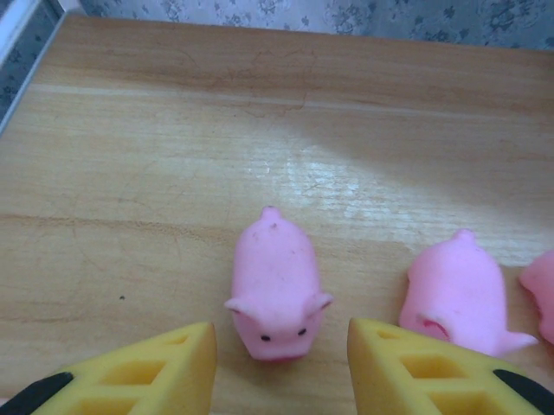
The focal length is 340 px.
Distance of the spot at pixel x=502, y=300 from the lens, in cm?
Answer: 10.6 cm
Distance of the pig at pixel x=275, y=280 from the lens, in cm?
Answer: 10.2 cm
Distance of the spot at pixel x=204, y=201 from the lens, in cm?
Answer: 14.3 cm
